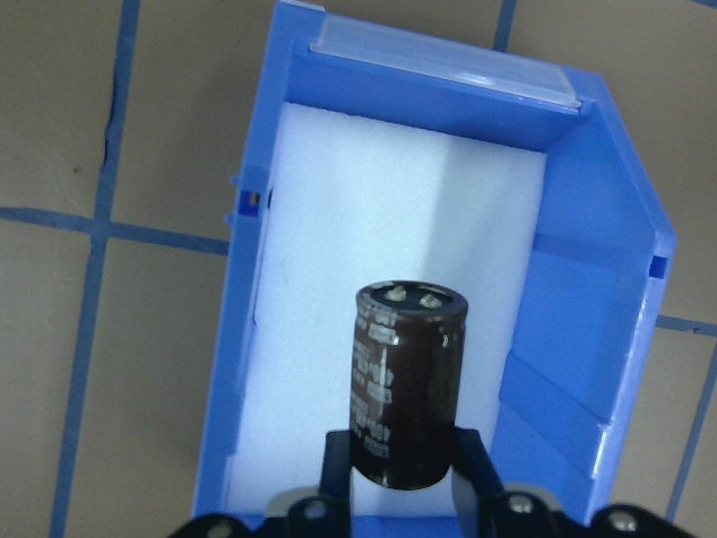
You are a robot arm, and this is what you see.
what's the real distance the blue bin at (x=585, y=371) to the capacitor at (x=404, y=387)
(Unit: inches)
7.9 in

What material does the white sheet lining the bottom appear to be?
The white sheet appears to be made of foam.

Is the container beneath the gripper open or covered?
The container is open at the top.

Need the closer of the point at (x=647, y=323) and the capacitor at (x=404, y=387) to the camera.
The capacitor at (x=404, y=387)

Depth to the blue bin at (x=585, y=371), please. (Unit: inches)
11.9 in

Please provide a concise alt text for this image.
A robotic gripper holds a dark cylindrical component with pale printed markings above a blue container.

